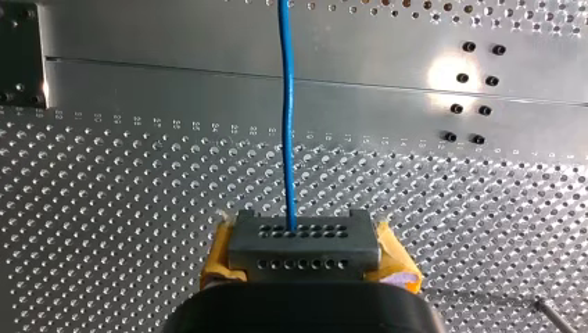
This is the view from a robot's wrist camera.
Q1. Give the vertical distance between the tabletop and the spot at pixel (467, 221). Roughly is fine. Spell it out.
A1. Zero centimetres.

